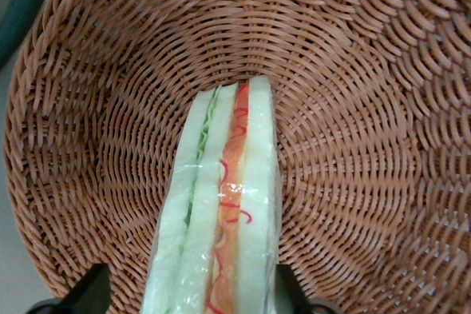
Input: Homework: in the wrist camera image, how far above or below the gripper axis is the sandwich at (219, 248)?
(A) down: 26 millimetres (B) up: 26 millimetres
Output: (B) up: 26 millimetres
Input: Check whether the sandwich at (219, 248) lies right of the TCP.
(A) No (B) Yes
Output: (B) Yes
